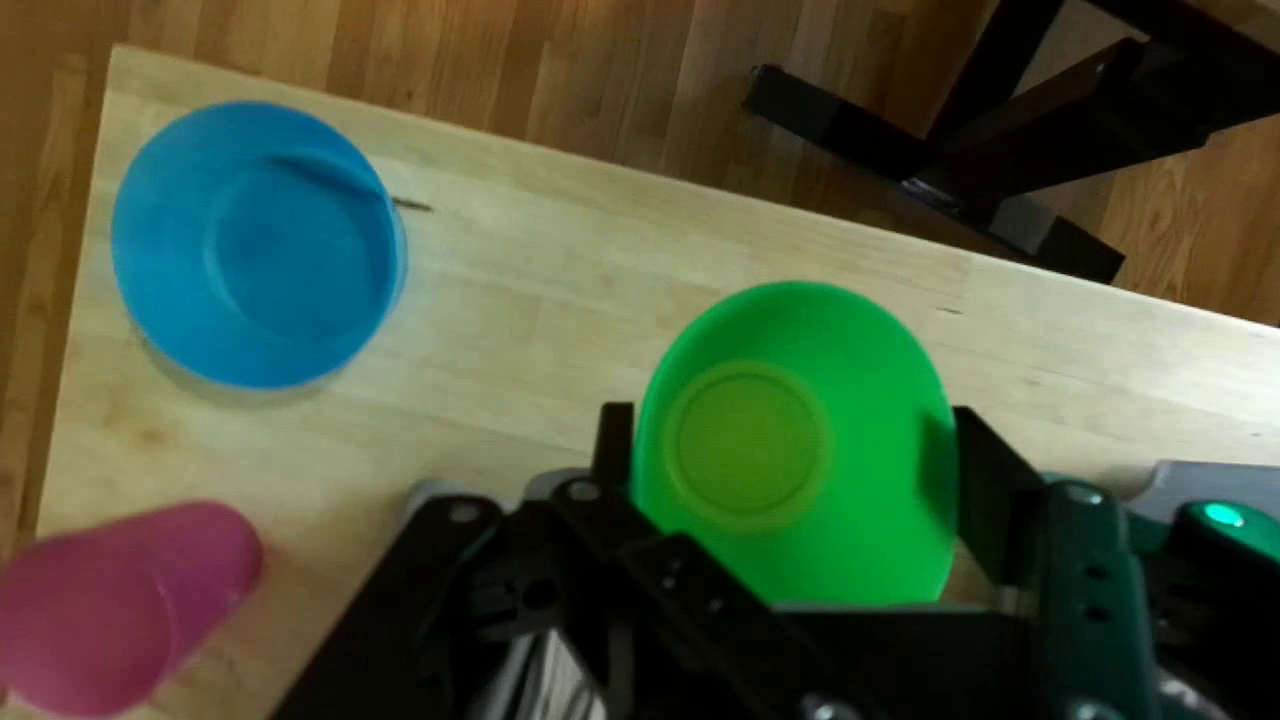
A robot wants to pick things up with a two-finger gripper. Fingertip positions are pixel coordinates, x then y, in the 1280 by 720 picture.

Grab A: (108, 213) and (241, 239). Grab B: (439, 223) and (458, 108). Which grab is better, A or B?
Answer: A

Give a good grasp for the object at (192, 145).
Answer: [[281, 170], [282, 90]]

